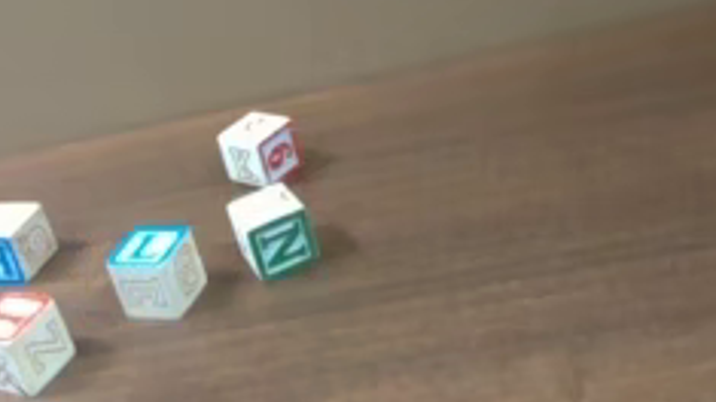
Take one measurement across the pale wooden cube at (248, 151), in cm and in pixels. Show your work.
Real size ≈ 4.0 cm
Edges: (223, 158), (293, 139)
Size in pixels = √((293 − 223)² + (158 − 139)²) = 73 px
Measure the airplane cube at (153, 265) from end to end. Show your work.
Real size ≈ 4.1 cm
Edges: (142, 230), (171, 317)
Size in pixels = √((171 − 142)² + (317 − 230)²) = 92 px
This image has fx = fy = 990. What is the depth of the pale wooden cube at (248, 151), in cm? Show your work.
Depth = focal length × real size / size in pixels = 990 × 4.0 / 73 = 54.2 cm
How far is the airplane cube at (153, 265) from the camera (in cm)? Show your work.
Depth = focal length × real size / size in pixels = 990 × 4.1 / 92 = 44.1 cm
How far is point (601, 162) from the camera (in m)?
0.486
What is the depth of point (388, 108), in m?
0.594
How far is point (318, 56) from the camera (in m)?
0.644
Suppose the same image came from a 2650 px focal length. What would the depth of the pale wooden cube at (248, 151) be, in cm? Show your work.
Depth = focal length × real size / size in pixels = 2650 × 4.0 / 73 = 145.2 cm
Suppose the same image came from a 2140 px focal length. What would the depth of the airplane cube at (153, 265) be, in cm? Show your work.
Depth = focal length × real size / size in pixels = 2140 × 4.1 / 92 = 95.4 cm
